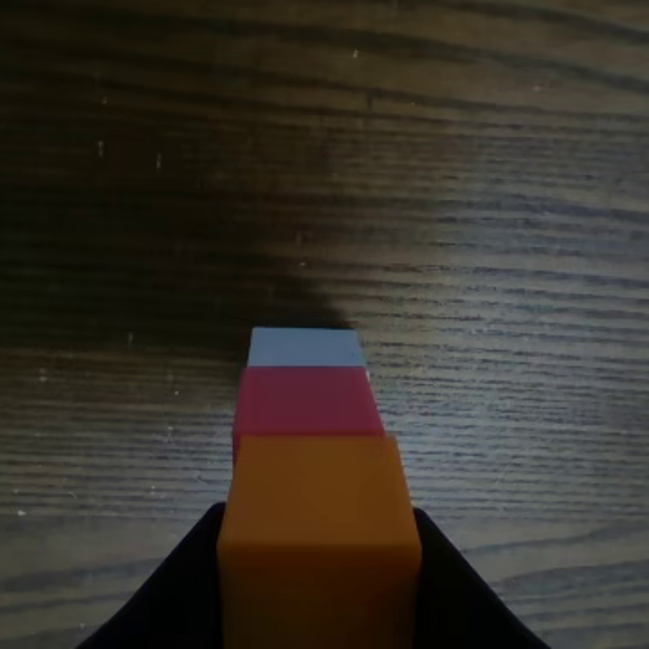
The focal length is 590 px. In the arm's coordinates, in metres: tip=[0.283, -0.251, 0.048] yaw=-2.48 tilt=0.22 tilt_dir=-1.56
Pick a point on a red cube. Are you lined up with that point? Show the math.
Red cube: at (307, 401)
Going straight down, the gripper lands at: (311, 542)
Error right in the picture ≈ 0.001 m
Error up in the picture ≈ 0.017 m
Picture right, in the arm's axes = (cos(yaw), sin(yaw)) = (cos(-2.48), sin(-2.48)) = (-0.789, -0.614)
Picture up, in the arm's axes = (-sin(yaw), cos(yaw)) = (0.614, -0.789)
Move = error right × picture right + error up × picture up = 0.001 × (-0.789, -0.614) + 0.017 × (0.614, -0.789) = (0.010, -0.014) m
Goal = tip + move = (0.283, -0.251) + (0.010, -0.014) = (0.293, -0.265) m
Distance to move = √(0.010² + (-0.014)²) = 0.017 m
Lined up (within 0.02 m)? 0.017 < 0.02, so yes
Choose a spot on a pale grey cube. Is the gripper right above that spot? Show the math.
Pale grey cube: at (301, 348)
Going straight down, the gripper lands at: (311, 542)
Error right in the picture ≈ 0.001 m
Error up in the picture ≈ 0.018 m
Picture right, in the arm's axes = (cos(yaw), sin(yaw)) = (cos(-2.48), sin(-2.48)) = (-0.789, -0.614)
Picture up, in the arm's axes = (-sin(yaw), cos(yaw)) = (0.614, -0.789)
Move = error right × picture right + error up × picture up = 0.001 × (-0.789, -0.614) + 0.018 × (0.614, -0.789) = (0.010, -0.015) m
Goal = tip + move = (0.283, -0.251) + (0.010, -0.015) = (0.293, -0.266) m
Distance to move = √(0.010² + (-0.015)²) = 0.018 m
Lined up (within 0.02 m)? 0.018 < 0.02, so yes
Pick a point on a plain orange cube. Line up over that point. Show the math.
Plain orange cube: at (318, 505)
Going straight down, the gripper lands at: (311, 542)
Error right in the picture ≈ 0.000 m
Error up in the picture ≈ 0.015 m
Picture right, in the arm's axes = (cos(yaw), sin(yaw)) = (cos(-2.48), sin(-2.48)) = (-0.789, -0.614)
Picture up, in the arm's axes = (-sin(yaw), cos(yaw)) = (0.614, -0.789)
Move = error right × picture right + error up × picture up = 0.000 × (-0.789, -0.614) + 0.015 × (0.614, -0.789) = (0.009, -0.012) m
Goal = tip + move = (0.283, -0.251) + (0.009, -0.012) = (0.292, -0.263) m
Distance to move = √(0.009² + (-0.012)²) = 0.015 m
Lined up before moving (within 0.02 m)? 0.015 < 0.02, so yes
